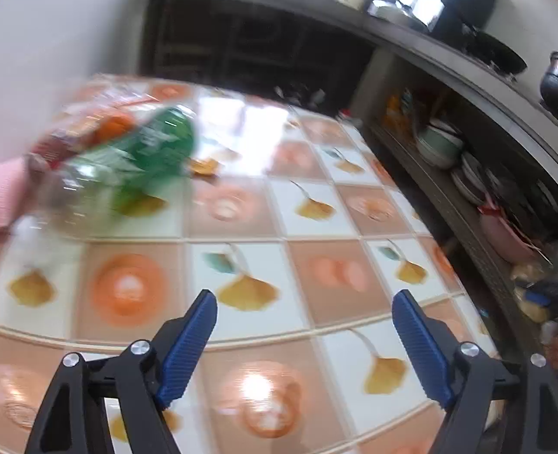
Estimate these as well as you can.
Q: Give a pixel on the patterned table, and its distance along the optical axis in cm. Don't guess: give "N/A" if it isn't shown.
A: 257,264, 24.3 centimeters
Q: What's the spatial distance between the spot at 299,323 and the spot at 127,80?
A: 57.1 centimeters
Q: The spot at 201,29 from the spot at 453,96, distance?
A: 130.8 centimeters
